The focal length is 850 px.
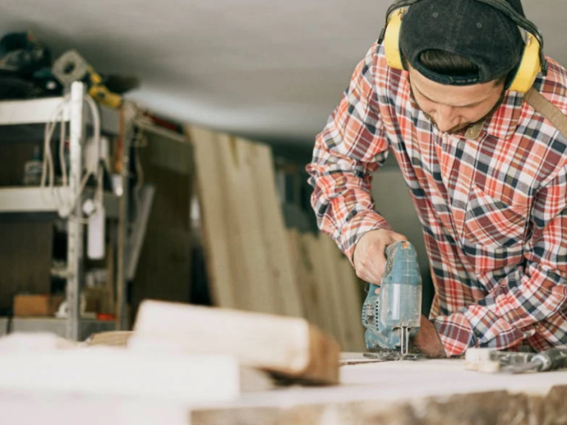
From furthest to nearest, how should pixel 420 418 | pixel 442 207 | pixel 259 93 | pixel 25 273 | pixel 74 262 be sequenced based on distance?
pixel 259 93
pixel 25 273
pixel 74 262
pixel 442 207
pixel 420 418

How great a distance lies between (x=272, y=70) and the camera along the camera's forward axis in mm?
5031

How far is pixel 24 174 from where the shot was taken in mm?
4398

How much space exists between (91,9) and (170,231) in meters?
2.17

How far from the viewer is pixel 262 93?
567cm

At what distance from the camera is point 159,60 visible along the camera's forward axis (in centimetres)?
478

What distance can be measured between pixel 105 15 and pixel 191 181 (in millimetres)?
2327

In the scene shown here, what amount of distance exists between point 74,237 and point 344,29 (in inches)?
64.4

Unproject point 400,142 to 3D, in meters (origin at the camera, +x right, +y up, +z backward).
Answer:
(0.28, 0.17, -2.03)

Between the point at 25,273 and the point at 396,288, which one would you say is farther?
the point at 25,273

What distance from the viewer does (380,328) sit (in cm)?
181

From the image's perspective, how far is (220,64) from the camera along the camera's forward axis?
192 inches

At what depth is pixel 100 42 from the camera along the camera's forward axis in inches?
173

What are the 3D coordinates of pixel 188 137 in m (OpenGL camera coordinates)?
(-0.70, 0.55, -6.24)

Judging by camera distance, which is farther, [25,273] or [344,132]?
[25,273]

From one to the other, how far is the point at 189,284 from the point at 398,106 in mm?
4219

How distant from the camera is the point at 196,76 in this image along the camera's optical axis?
5.15 m

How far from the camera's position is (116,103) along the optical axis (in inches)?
172

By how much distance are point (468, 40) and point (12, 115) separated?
275 cm

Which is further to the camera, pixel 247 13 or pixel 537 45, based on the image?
pixel 247 13

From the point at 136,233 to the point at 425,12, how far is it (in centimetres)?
367

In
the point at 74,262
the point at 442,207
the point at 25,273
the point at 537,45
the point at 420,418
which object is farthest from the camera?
the point at 25,273

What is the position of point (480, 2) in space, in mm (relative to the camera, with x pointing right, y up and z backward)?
(353, 376, -1527)
